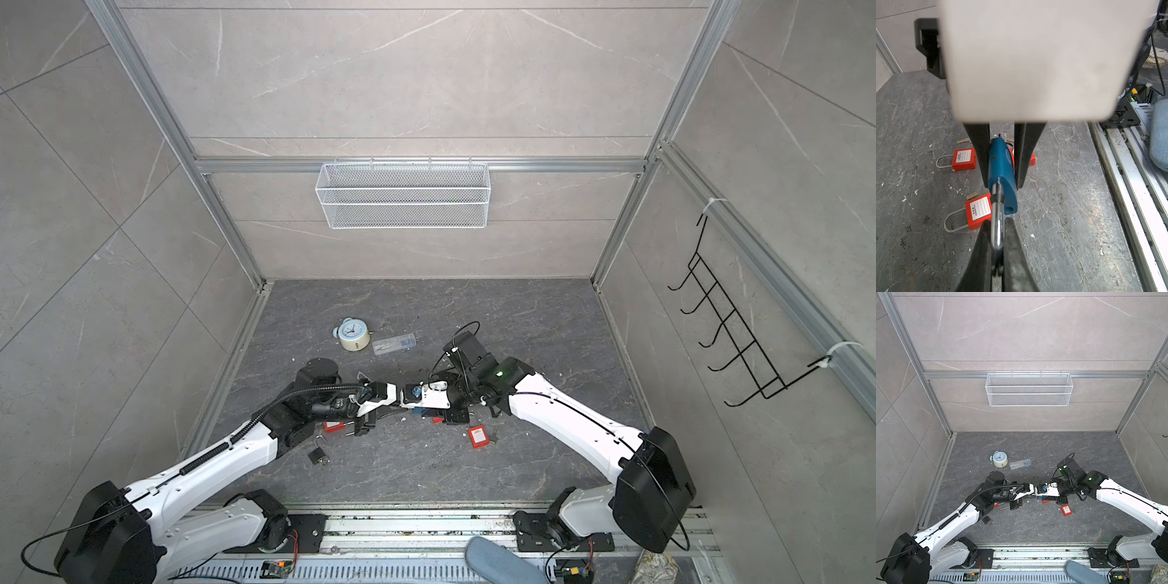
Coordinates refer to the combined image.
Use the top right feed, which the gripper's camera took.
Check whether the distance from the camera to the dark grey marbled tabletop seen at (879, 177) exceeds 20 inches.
no
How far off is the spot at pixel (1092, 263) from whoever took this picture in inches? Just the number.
9.4
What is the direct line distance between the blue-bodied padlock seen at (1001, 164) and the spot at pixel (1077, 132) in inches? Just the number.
11.9
